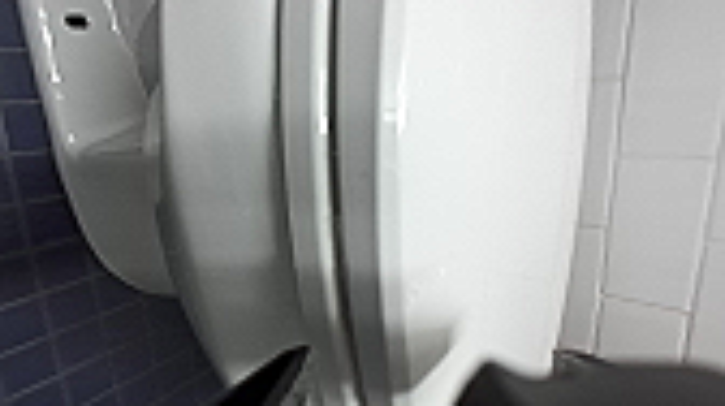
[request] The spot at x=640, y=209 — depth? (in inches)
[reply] Approximately 15.5 in
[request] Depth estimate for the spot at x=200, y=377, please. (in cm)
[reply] Approximately 58.2 cm
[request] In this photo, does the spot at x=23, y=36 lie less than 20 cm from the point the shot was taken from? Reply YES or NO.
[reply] NO
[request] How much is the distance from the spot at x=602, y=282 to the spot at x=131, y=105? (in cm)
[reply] Approximately 56.8 cm
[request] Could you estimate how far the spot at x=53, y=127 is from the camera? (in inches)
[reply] Approximately 15.7 in
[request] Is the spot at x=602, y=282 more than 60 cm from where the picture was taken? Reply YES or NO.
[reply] NO
